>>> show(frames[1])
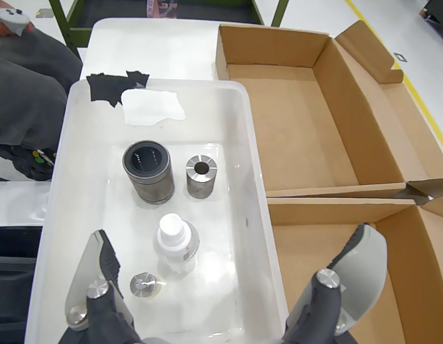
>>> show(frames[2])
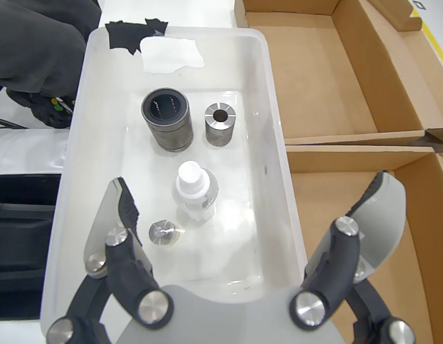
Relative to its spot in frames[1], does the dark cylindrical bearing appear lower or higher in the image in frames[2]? higher
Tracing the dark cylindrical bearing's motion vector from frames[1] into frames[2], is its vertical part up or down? up
